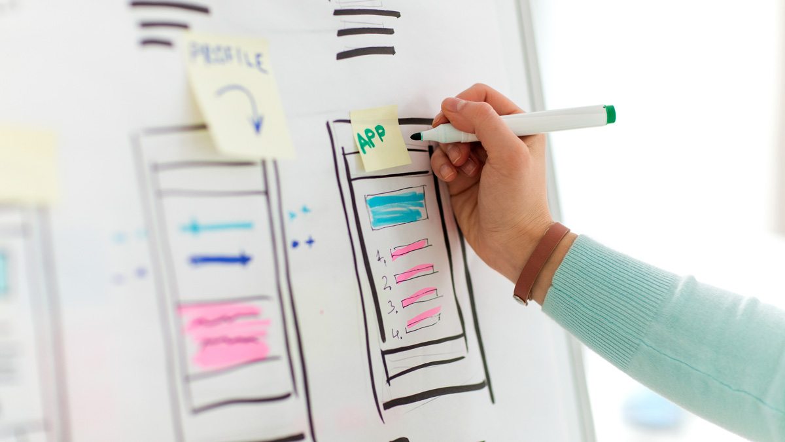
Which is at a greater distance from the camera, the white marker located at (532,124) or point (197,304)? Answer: white marker located at (532,124)
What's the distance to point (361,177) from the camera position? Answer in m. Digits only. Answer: 0.301
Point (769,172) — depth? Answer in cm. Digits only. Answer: 43.9
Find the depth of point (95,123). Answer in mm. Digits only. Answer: 227
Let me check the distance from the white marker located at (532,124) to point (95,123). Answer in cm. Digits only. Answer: 24.0
